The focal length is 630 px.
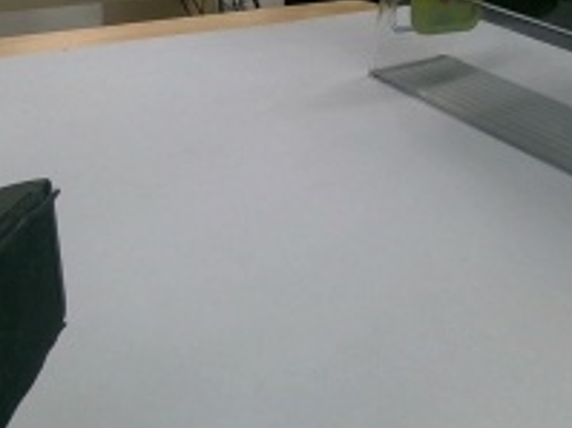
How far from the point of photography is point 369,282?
244 millimetres

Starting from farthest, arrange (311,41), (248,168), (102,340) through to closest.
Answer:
(311,41) → (248,168) → (102,340)

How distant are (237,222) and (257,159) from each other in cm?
5.8

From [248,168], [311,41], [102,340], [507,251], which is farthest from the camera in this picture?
[311,41]

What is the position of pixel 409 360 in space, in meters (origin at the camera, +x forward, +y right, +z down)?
(0.213, 0.041, 0.048)

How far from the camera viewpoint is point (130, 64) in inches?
15.82

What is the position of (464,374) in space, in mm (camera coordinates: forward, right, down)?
(210, 58, 52)

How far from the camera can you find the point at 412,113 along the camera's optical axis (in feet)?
1.281

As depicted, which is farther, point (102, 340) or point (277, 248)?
point (277, 248)

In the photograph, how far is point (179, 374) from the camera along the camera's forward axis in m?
0.196

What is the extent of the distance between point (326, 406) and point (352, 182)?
0.451 feet

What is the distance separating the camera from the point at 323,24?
531 millimetres

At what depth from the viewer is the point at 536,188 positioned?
326 mm

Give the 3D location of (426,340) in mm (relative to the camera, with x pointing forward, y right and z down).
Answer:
(221, 49, 44)

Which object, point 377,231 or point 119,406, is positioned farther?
point 377,231

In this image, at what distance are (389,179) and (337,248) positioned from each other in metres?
0.071

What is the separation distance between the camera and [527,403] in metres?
0.203

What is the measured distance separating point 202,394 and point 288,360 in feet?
0.101

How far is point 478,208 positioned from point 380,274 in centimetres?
8.1

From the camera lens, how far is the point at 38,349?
0.285 ft

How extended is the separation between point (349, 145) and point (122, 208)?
0.133 metres

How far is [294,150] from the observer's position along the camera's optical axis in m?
0.329

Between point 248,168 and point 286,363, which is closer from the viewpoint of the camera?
point 286,363
